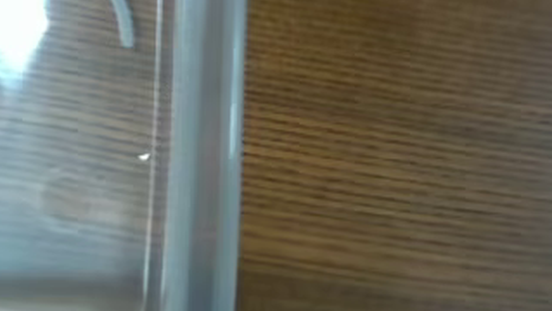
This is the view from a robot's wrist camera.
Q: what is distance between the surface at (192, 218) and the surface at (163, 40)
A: 53 millimetres
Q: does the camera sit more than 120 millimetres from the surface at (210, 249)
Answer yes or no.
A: Yes
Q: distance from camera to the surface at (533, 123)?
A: 174 millimetres
